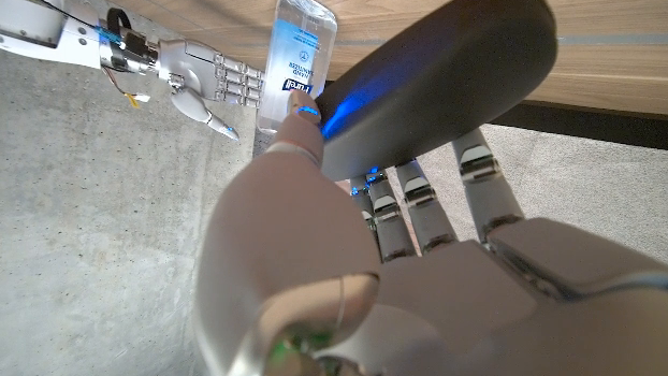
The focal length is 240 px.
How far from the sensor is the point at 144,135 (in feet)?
2.679

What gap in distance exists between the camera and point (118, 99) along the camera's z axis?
29.37 inches

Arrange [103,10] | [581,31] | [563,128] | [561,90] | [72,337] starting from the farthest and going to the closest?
[72,337] > [103,10] > [563,128] > [561,90] > [581,31]

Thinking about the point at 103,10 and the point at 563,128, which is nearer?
the point at 563,128

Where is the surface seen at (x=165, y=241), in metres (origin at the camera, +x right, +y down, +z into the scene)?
(-0.679, 0.199, 0.963)

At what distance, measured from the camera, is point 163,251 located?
3.176 feet

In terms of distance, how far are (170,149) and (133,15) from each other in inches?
14.71

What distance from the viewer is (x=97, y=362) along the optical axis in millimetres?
897

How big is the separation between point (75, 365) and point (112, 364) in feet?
0.390

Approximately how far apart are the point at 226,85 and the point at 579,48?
52.7 centimetres

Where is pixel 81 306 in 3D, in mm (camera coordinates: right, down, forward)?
(-867, 375, 812)

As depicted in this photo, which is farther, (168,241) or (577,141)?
(168,241)

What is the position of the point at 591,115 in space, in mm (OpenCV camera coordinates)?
(462, -119, 428)

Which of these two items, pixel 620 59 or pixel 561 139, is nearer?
pixel 620 59

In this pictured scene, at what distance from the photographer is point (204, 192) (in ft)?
3.377

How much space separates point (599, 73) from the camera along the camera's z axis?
1.037 ft

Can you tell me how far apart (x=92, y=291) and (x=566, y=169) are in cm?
136.4

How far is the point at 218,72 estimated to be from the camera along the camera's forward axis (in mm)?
451

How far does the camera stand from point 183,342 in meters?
1.154

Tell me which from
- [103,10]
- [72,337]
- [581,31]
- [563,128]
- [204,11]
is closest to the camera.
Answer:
[581,31]

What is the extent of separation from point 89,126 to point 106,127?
3.7cm

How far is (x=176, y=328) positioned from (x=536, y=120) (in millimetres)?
1498

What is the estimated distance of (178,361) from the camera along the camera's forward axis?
1166 millimetres
